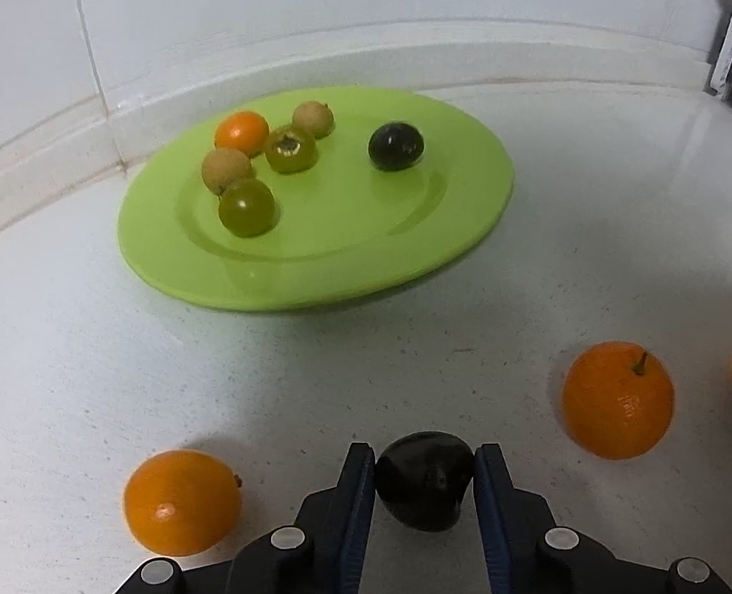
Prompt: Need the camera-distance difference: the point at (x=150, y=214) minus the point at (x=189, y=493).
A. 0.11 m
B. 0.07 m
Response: A

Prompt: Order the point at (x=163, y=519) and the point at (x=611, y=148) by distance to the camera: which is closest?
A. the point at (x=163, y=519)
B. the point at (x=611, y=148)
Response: A

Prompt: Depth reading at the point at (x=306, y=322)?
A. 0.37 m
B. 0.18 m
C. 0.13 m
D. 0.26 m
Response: B

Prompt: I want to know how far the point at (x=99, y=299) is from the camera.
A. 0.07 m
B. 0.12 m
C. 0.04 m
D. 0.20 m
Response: D

